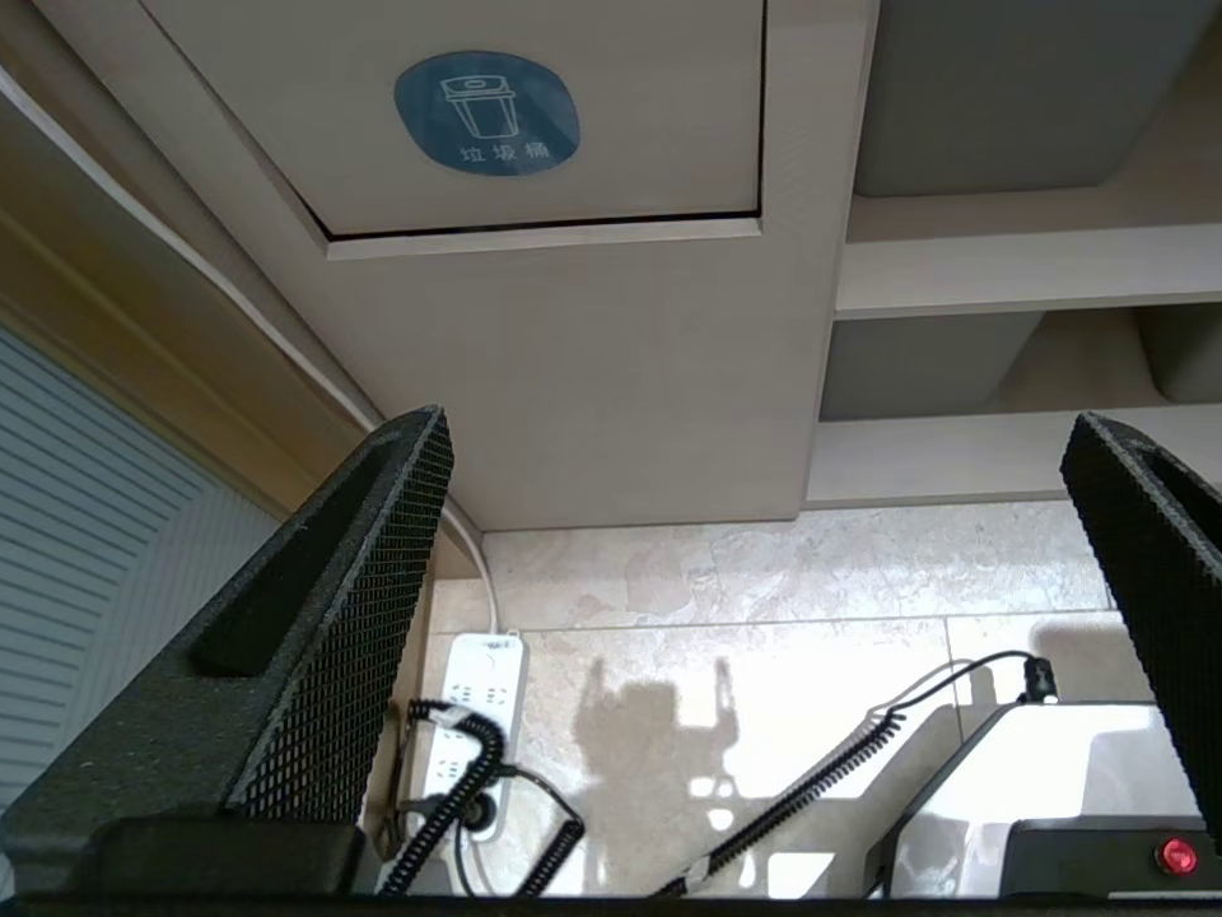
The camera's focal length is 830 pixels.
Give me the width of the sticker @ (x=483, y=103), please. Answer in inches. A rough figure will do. About 4 inches.
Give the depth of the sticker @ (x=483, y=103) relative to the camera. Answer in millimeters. About 449 millimeters.
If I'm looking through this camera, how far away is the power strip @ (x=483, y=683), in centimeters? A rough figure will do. About 97 centimeters.
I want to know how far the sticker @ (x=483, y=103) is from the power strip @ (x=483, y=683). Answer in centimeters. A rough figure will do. About 70 centimeters.
